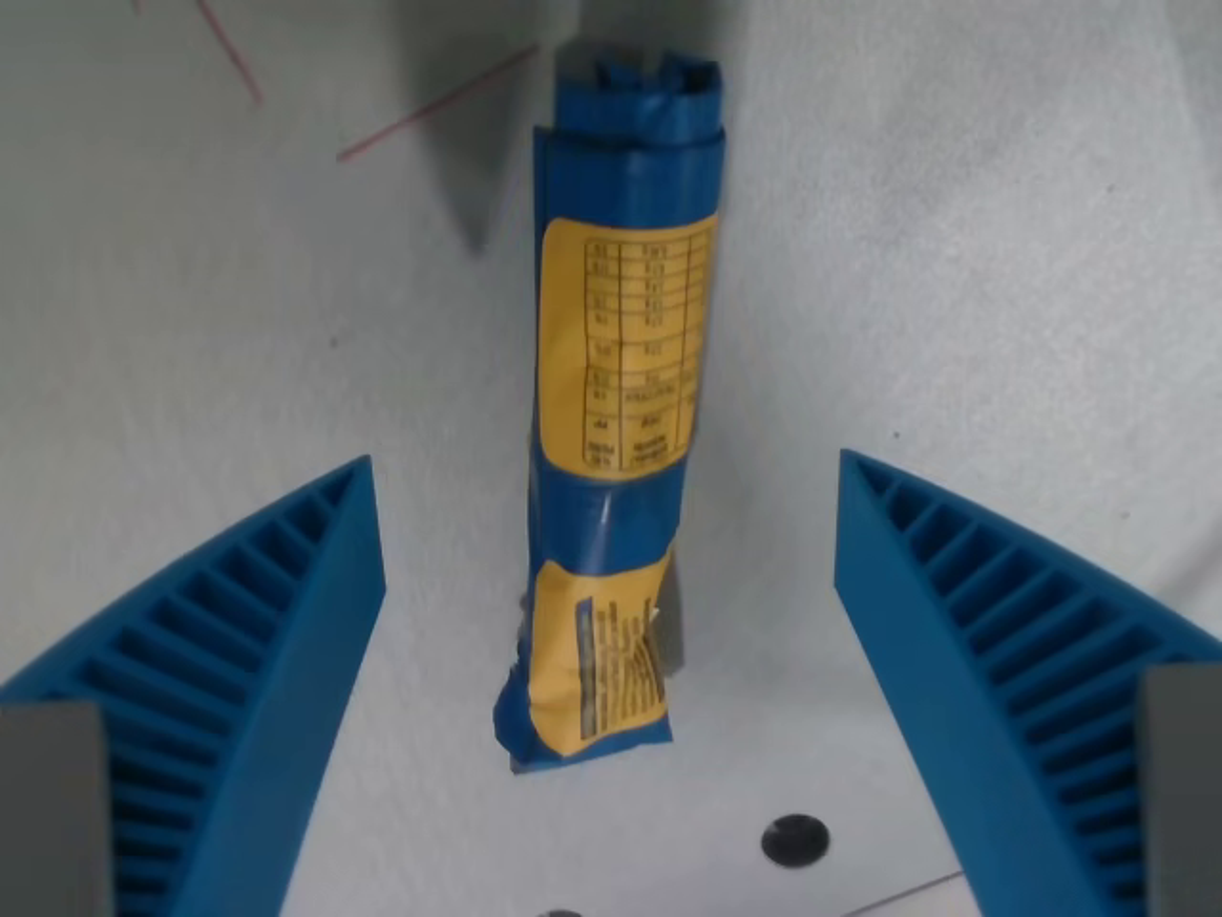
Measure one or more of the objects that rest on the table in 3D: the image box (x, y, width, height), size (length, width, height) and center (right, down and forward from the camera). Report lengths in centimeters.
1. blue rolled plastic packet: [495, 55, 231, 715], [14.9, 3.5, 3.8], [-0.1, -0.4, 23.6] cm

